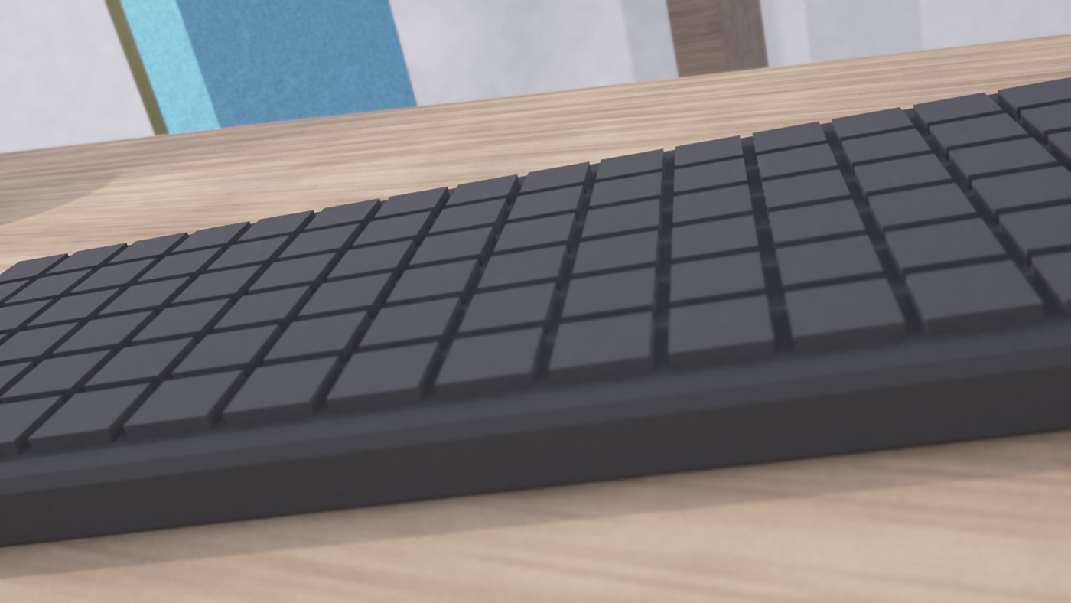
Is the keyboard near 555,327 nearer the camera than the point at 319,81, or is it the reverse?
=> the keyboard near 555,327
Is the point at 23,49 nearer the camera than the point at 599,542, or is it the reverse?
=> the point at 599,542
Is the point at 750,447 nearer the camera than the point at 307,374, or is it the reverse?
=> the point at 750,447
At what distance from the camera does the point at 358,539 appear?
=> 16.3 centimeters
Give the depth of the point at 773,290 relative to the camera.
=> 17.9 centimeters
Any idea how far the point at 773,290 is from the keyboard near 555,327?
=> 3.8 centimeters
